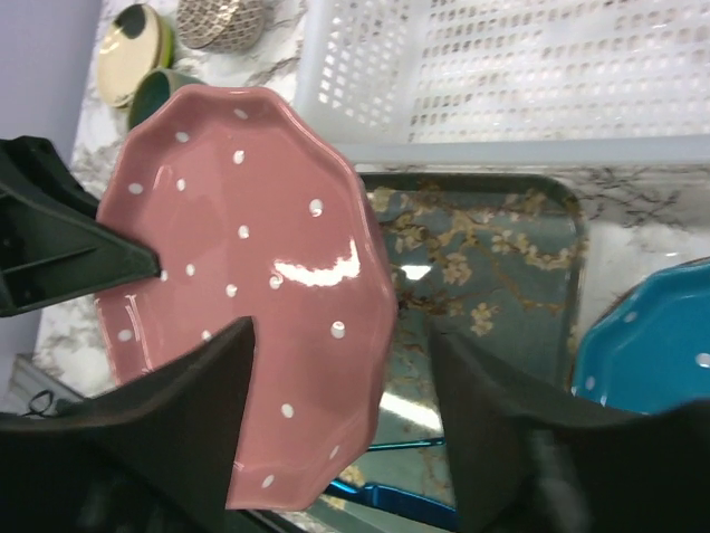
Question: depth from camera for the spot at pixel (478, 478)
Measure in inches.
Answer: 3.5

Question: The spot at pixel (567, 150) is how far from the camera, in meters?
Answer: 0.220

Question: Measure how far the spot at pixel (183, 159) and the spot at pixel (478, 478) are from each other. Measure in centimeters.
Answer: 20.5

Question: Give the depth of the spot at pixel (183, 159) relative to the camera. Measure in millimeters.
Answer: 227

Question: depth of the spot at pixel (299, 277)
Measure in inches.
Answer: 7.7

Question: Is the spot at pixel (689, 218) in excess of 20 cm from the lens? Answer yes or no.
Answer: yes

